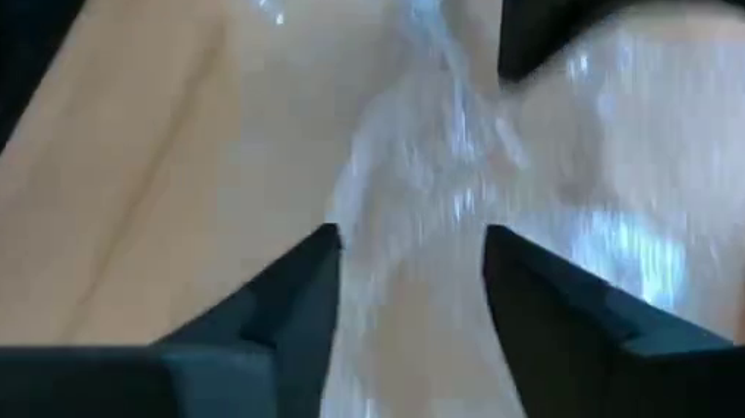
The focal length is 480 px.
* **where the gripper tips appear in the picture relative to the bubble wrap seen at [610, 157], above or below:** below
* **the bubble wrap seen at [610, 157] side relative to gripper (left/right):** right
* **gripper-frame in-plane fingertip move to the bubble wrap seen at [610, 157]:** right 0.106 m; down 0.022 m
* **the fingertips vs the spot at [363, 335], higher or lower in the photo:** higher
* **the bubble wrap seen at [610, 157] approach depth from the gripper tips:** 0.132 m
